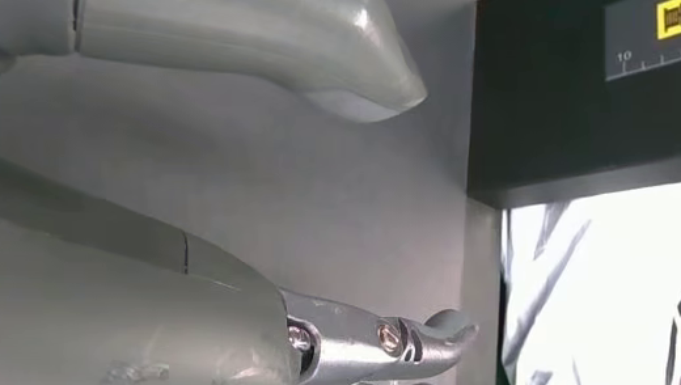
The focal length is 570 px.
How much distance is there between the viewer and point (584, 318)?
395 mm

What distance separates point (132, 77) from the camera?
233 mm

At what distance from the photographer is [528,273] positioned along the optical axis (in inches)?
15.76

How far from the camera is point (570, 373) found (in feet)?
1.294

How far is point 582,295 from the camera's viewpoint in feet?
1.290
